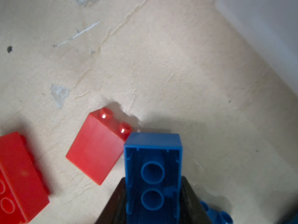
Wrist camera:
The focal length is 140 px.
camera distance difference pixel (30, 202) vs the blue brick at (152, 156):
3.4 centimeters
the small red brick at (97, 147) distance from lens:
9.9 centimeters
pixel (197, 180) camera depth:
10.6 centimeters
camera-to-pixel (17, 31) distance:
11.2 centimeters
